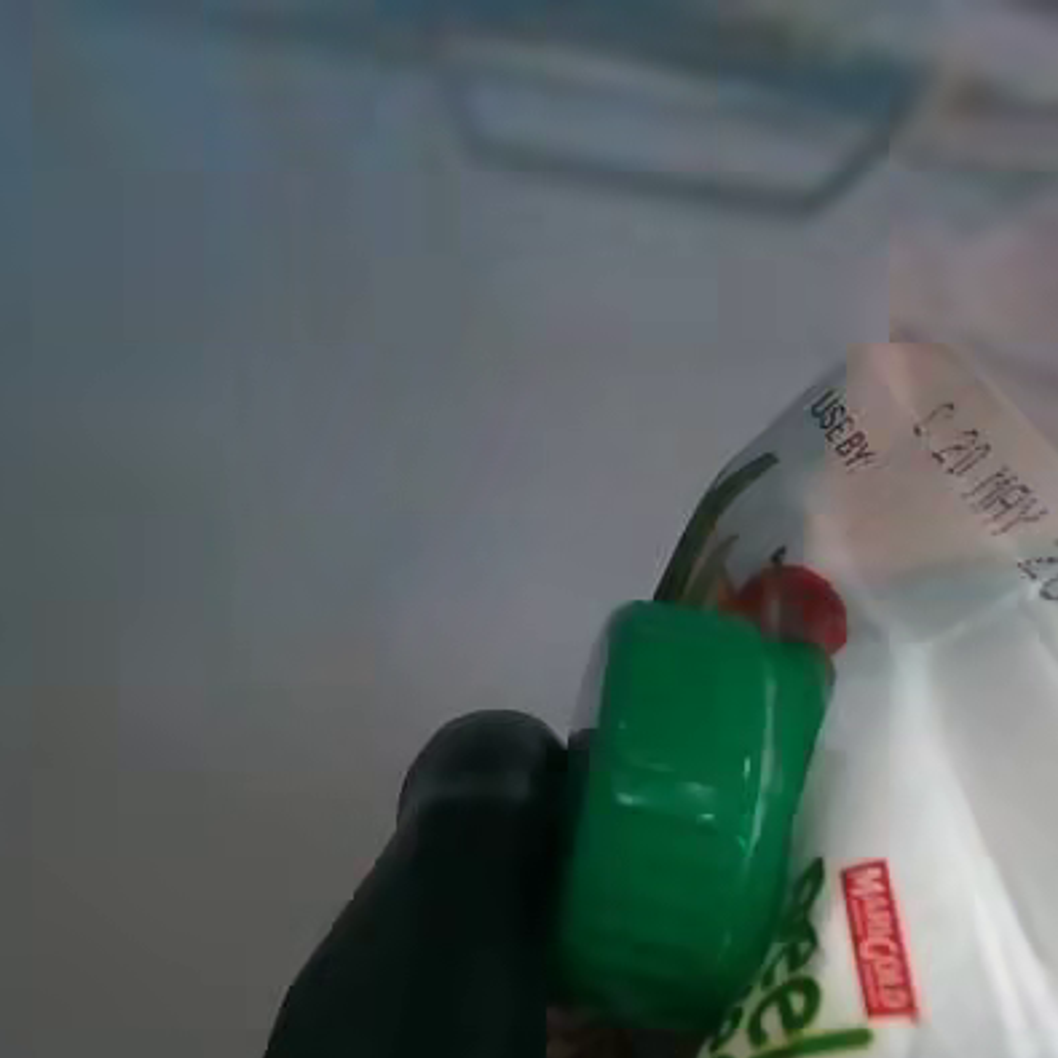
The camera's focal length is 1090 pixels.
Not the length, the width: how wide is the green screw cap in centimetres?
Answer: approximately 1.3 centimetres
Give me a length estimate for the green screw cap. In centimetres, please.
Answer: approximately 2.6 centimetres
